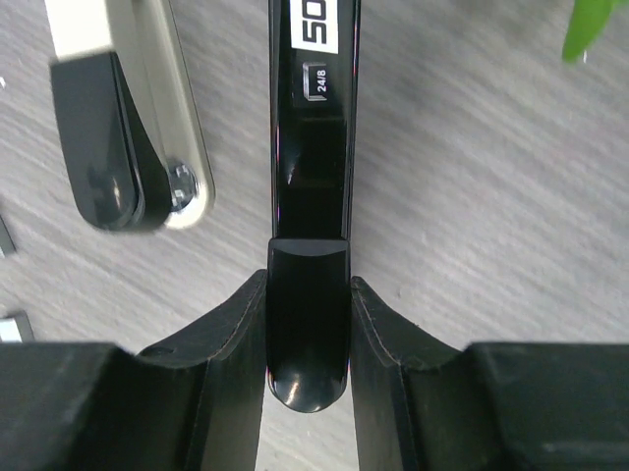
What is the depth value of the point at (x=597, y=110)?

It's about 16.7 centimeters away.

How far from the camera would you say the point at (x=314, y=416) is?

Close to 21.6 centimeters.

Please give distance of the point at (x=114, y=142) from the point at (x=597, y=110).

My estimate is 19.8 centimeters.

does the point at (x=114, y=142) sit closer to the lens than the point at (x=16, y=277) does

yes

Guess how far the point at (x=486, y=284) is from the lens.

19.0 centimeters or so.

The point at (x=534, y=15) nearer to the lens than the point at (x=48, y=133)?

yes

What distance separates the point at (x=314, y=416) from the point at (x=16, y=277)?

About 18.4 centimeters.

